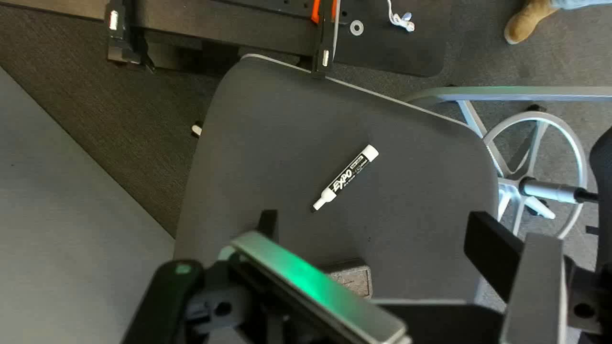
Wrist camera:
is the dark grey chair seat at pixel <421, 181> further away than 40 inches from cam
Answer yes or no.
no

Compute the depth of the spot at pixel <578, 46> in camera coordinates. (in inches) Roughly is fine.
55 inches

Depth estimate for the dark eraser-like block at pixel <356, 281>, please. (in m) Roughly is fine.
0.49 meters

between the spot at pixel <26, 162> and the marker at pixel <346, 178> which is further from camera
the spot at pixel <26, 162>

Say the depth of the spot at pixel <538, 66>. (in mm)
1375 millimeters

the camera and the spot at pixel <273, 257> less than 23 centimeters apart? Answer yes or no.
yes

